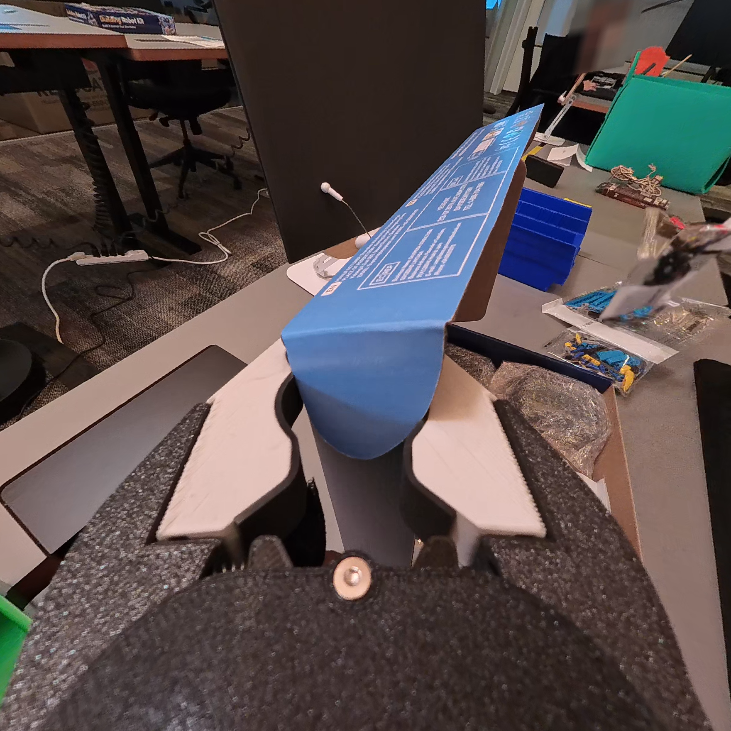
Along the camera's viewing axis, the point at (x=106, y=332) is 132.8 centimeters out.
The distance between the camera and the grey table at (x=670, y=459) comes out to 42.4 centimeters.
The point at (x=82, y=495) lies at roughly 31.2 centimeters from the camera.
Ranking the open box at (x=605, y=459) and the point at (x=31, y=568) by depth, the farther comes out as the open box at (x=605, y=459).
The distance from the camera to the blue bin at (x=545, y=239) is 58.5 centimeters.
